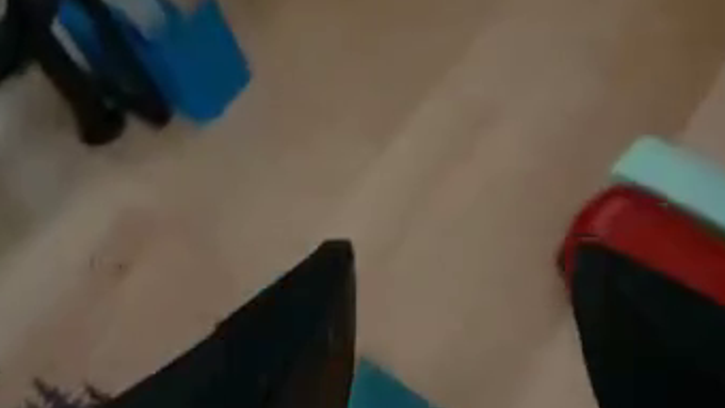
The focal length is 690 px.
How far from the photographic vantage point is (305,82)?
1.376 feet

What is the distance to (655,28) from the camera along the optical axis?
399 millimetres

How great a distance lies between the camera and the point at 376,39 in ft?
1.408

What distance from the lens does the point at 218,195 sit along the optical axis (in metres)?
0.385

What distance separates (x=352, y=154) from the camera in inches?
15.16

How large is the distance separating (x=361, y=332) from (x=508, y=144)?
0.425 feet

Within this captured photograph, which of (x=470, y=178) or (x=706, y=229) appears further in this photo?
(x=470, y=178)

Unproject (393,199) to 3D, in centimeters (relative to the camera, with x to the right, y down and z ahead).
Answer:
(1.7, -0.3, 36.6)

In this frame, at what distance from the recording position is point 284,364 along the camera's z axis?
6.7cm

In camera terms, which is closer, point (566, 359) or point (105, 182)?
point (566, 359)

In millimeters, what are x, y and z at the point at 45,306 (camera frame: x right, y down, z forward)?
(-161, 51, 365)

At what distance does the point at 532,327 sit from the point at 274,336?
0.871 ft

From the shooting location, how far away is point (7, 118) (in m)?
0.440

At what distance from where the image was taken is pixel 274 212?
14.70 inches

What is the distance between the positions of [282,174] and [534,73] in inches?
6.17

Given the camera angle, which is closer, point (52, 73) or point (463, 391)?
point (463, 391)

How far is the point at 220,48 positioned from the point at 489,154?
165 mm

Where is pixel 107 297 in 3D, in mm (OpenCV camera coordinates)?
(-129, 47, 362)

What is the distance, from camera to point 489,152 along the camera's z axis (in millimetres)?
372

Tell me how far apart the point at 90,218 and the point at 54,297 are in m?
0.047

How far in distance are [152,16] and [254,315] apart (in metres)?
0.348
